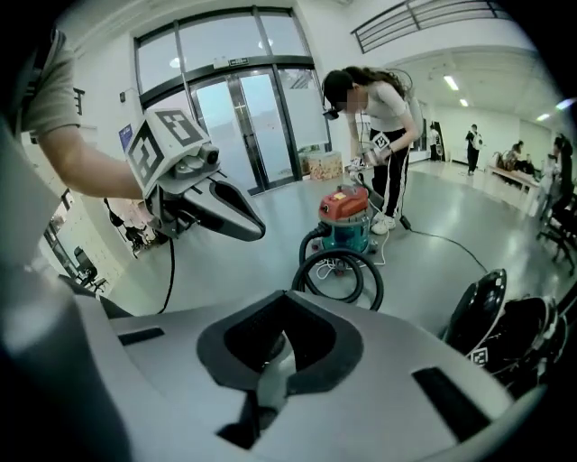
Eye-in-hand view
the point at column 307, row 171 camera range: 3.058 metres
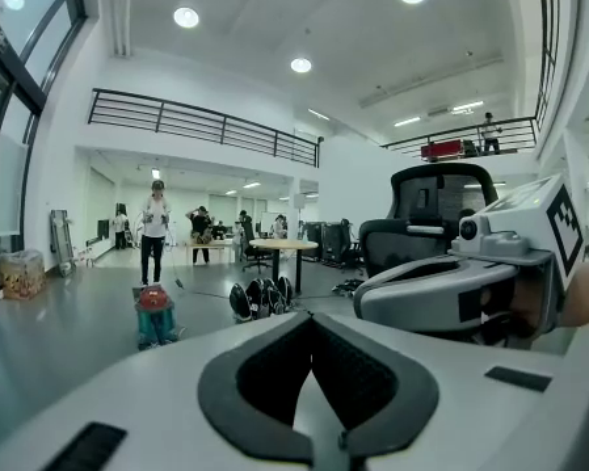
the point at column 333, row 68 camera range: 5.002 metres
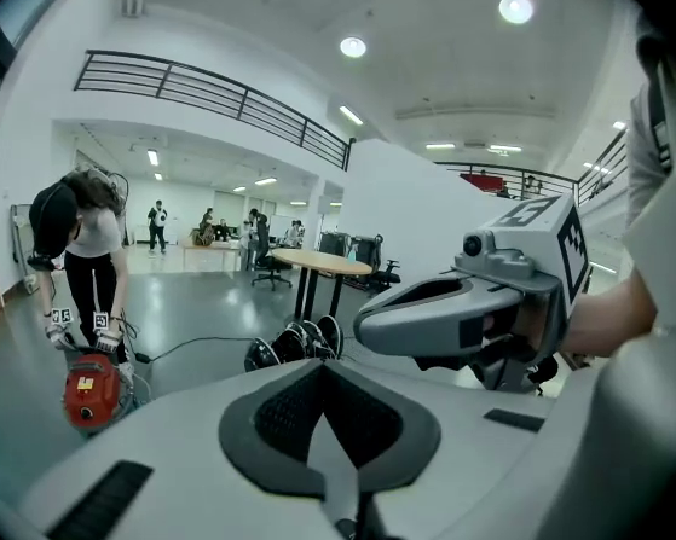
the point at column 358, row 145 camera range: 4.588 metres
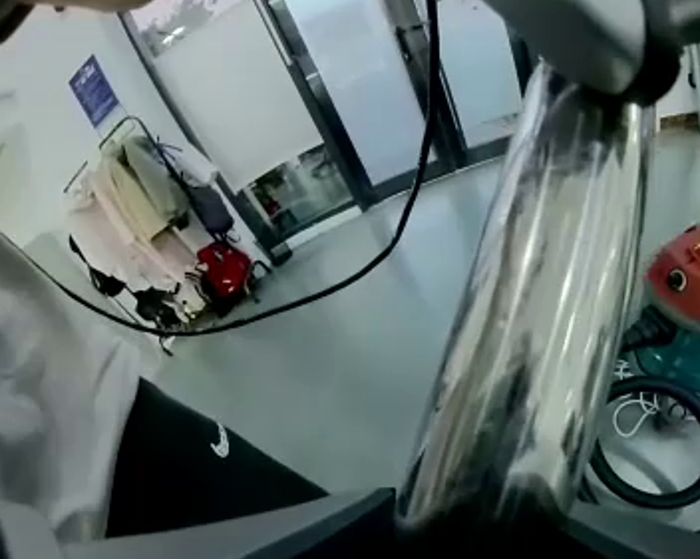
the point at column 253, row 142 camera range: 2.530 metres
